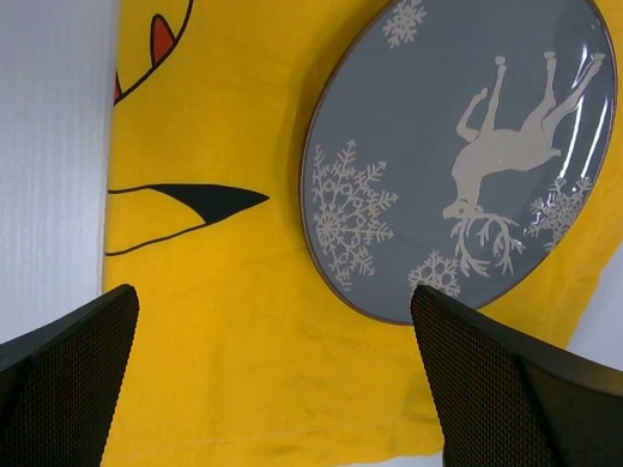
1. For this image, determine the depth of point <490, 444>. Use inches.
Looks like 3.9 inches.
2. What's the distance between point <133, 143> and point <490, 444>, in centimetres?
Roughly 18.7 centimetres.
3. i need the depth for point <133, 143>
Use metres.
0.214 metres from the camera.
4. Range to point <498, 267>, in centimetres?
Its depth is about 33.0 centimetres.
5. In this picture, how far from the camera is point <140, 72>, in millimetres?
Roughly 203 millimetres.
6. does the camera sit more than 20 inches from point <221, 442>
no
